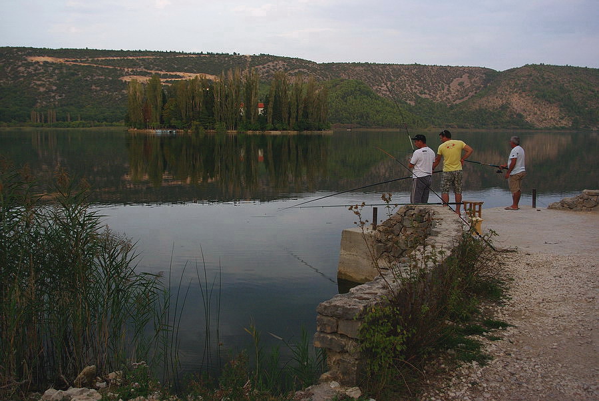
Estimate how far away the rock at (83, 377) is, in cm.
496.9
